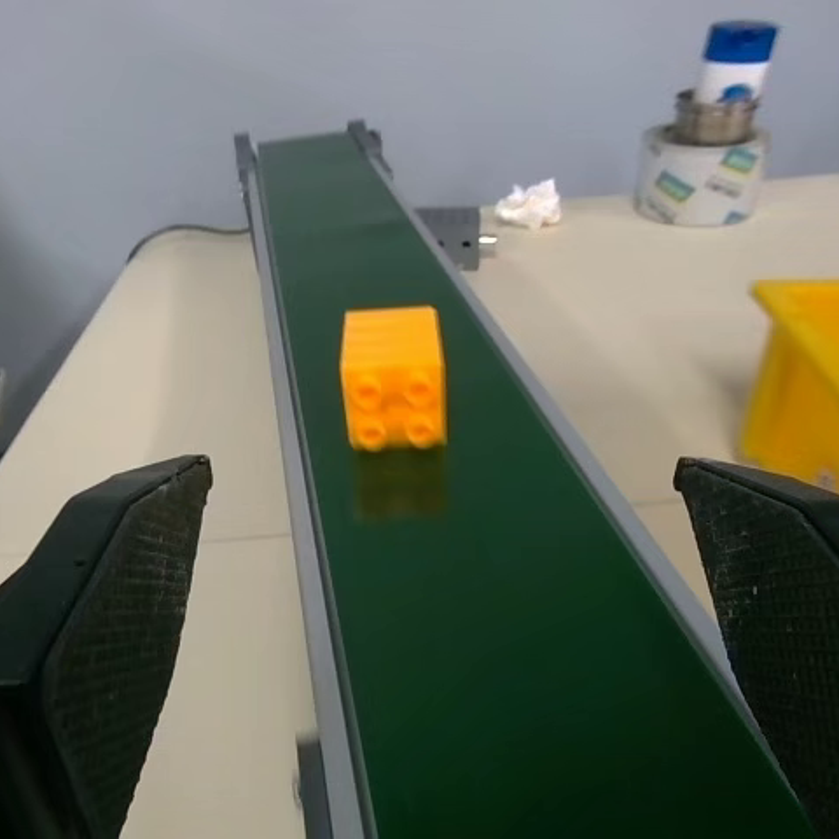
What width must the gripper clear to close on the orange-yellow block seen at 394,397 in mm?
29 mm
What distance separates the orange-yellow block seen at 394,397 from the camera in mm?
204 mm
